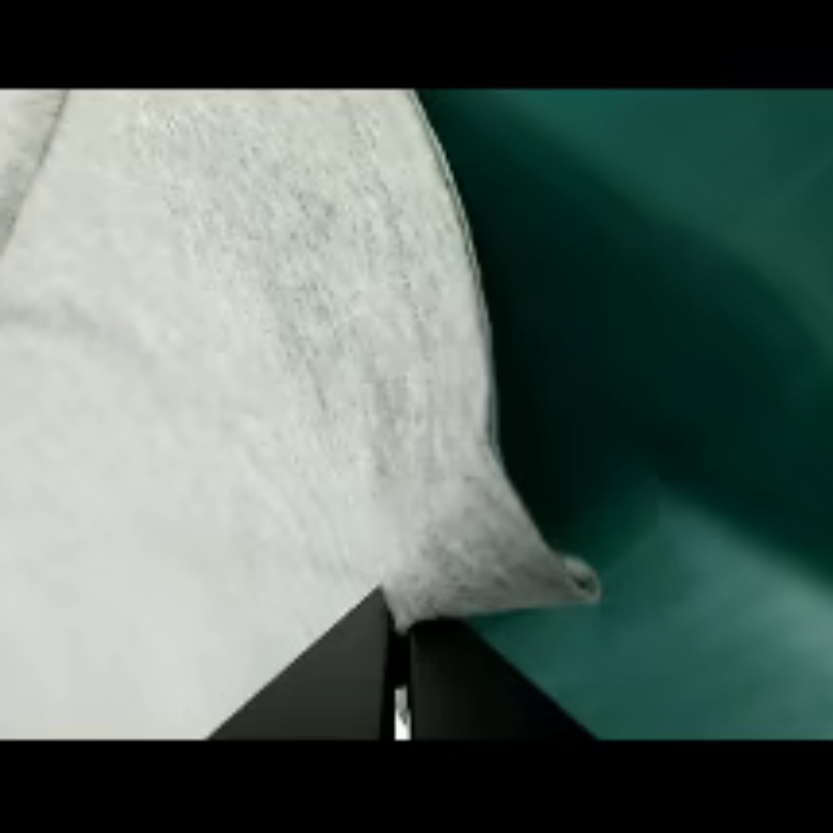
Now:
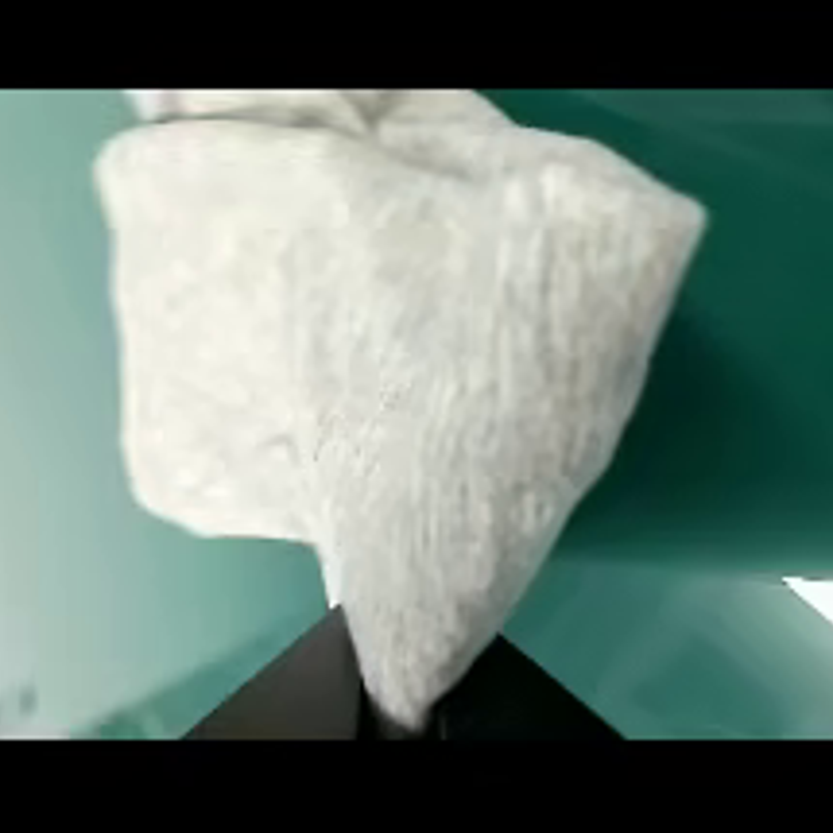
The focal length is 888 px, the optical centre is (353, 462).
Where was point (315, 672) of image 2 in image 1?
on the gripper
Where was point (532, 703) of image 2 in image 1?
on the gripper
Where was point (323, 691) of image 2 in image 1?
on the gripper
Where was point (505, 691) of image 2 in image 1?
on the gripper
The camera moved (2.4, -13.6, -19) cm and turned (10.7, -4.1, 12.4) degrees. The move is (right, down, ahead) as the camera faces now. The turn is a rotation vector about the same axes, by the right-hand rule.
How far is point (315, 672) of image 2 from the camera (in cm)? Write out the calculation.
Same point in image 1: it moves with the camera, so can't triangulate
Depth by eye ~ 15.0 cm
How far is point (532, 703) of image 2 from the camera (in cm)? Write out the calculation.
Same point in image 1: it moves with the camera, so can't triangulate
Depth by eye ~ 13.5 cm
